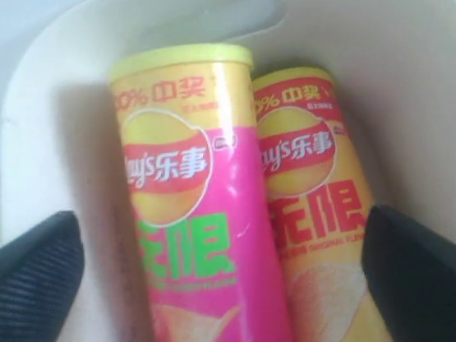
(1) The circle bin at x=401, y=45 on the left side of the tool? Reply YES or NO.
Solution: NO
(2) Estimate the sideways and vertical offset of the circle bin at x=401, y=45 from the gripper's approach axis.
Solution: right: 0.075 metres and up: 0.056 metres
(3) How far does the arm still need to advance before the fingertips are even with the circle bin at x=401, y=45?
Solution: 0.080 metres
